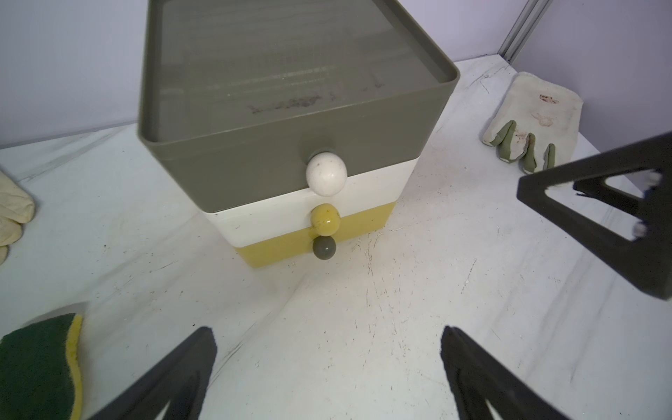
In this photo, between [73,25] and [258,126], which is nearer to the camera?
[258,126]

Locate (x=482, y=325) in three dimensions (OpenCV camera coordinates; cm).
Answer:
(18.6, 13.6, 28.7)

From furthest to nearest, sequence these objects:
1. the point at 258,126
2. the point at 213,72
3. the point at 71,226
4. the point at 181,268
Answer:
1. the point at 71,226
2. the point at 181,268
3. the point at 213,72
4. the point at 258,126

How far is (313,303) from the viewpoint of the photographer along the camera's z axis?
293 millimetres

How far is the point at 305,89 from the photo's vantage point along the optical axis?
0.517 feet

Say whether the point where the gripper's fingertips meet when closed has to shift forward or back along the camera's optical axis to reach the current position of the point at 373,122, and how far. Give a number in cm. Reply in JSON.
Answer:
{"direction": "forward", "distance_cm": 6.3}

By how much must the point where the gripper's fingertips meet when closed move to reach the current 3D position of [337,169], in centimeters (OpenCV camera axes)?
(0.5, -7.3, 6.0)

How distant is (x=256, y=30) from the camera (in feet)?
0.619

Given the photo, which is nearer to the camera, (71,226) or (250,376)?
(250,376)

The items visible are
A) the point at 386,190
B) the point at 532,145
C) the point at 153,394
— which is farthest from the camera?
the point at 532,145

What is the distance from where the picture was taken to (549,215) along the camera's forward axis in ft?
0.472

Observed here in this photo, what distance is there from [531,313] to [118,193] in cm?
59.6

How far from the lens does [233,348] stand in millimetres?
269

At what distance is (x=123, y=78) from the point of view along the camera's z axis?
393 millimetres

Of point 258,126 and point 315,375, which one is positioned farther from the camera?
point 315,375

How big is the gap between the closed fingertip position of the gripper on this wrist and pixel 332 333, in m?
0.205

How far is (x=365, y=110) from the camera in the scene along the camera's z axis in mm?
149

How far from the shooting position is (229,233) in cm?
21.2

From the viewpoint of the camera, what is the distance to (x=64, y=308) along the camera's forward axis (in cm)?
28.2

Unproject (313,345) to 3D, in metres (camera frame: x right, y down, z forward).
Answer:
(-0.020, 0.150, 0.272)

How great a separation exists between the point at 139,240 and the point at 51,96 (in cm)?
29.1

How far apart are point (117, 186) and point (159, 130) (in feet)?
1.063

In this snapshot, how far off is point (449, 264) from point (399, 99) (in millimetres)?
250

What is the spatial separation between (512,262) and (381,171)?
0.849ft

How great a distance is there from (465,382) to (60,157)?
0.589 m

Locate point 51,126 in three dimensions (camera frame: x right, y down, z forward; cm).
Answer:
(-49.2, -13.3, 41.5)

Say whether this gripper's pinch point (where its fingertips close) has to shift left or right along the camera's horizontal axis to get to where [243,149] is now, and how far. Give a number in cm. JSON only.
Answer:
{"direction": "left", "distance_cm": 5.2}
